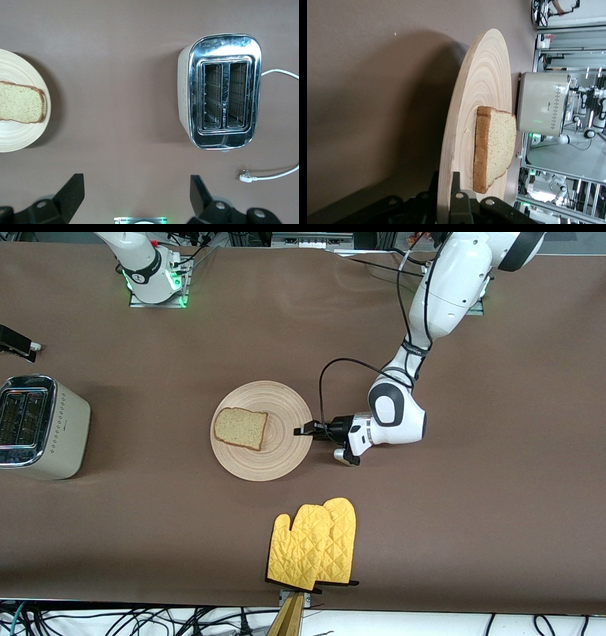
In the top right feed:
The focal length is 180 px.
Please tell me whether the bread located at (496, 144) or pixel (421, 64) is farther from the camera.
The bread located at (496, 144) is the farther one.
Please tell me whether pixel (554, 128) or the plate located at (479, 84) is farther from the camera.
Pixel (554, 128) is the farther one.
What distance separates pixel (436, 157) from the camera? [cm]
Approximately 21.9cm.
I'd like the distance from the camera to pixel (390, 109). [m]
Roughly 0.145m.
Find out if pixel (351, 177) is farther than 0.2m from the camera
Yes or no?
no
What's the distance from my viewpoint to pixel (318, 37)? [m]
0.095m or so.
